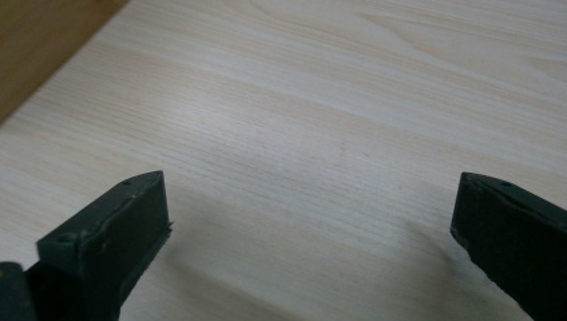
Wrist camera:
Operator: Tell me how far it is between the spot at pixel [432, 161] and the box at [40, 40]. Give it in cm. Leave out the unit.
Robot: 18.0
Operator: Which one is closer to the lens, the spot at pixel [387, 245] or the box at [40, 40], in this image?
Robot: spot at pixel [387, 245]
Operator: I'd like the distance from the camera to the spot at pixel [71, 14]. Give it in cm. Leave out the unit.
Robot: 13.9
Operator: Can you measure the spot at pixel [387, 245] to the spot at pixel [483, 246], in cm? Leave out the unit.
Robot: 3.3
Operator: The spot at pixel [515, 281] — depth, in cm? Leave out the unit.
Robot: 6.8
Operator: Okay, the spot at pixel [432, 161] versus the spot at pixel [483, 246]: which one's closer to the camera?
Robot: spot at pixel [483, 246]
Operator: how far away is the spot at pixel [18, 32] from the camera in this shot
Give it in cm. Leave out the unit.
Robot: 12.1
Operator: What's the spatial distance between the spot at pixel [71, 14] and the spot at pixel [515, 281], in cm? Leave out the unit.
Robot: 19.8
